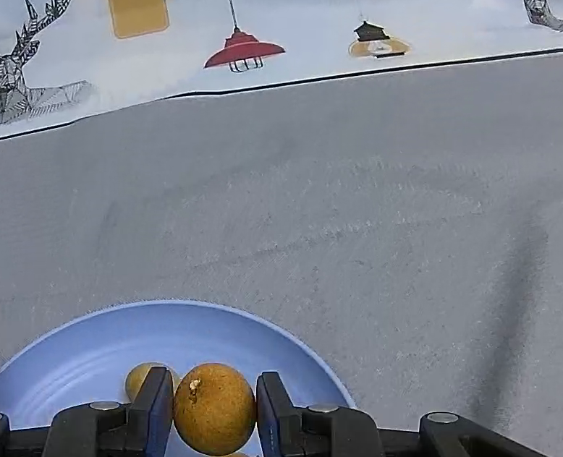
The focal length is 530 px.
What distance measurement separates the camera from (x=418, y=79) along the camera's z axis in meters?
0.486

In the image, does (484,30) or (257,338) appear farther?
(484,30)

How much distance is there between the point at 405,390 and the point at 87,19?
49.4 centimetres

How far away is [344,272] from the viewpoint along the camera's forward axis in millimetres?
328

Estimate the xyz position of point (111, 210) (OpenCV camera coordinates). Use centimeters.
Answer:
(-12.2, -1.4, 38.0)

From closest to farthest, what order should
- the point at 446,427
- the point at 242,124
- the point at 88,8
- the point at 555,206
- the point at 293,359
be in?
the point at 446,427 < the point at 293,359 < the point at 555,206 < the point at 242,124 < the point at 88,8

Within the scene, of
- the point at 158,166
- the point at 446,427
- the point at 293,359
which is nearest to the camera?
the point at 446,427

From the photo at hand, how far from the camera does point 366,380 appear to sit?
0.892 feet

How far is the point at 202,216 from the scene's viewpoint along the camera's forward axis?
0.369 metres

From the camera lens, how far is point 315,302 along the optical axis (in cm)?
31.2

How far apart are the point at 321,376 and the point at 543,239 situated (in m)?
0.190

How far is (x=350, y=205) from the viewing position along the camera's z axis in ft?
1.208

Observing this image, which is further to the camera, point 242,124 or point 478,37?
point 478,37

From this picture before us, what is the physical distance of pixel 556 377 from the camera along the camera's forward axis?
259 millimetres

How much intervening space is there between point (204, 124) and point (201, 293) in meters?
0.182

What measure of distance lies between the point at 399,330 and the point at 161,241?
0.164 meters

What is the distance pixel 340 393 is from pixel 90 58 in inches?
18.25

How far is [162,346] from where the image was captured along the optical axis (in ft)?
0.921

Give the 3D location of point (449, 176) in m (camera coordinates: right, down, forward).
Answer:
(0.123, -0.039, 0.386)

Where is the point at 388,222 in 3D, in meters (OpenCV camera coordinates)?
(0.070, -0.004, 0.355)

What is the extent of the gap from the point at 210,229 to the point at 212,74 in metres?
0.219

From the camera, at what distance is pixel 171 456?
23.9 cm

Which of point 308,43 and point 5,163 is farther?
point 308,43
